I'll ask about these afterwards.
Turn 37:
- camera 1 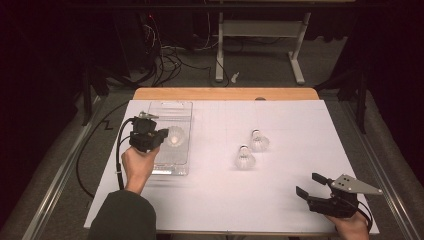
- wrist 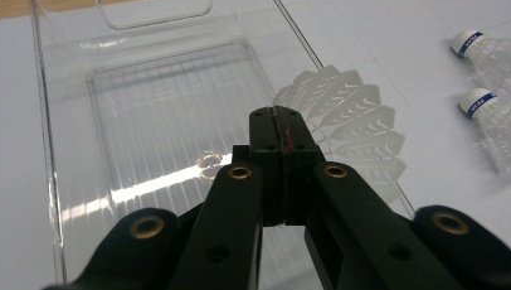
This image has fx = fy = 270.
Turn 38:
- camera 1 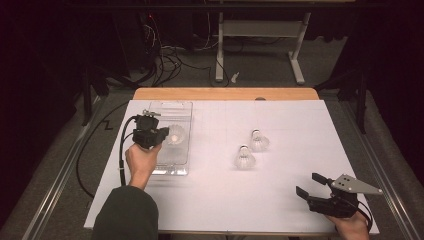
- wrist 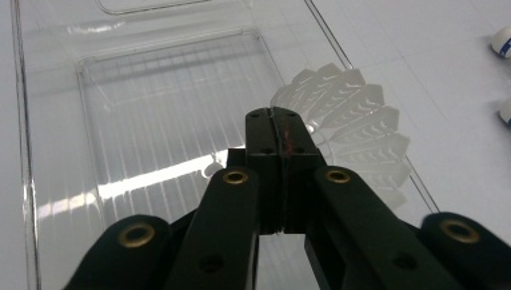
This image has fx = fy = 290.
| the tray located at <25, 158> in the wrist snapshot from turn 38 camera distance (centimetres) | 19.1 |
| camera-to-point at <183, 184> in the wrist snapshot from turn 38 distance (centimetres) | 19.6 |
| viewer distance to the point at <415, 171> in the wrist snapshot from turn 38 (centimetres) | 22.1 |
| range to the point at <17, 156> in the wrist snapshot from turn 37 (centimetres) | 20.6 |
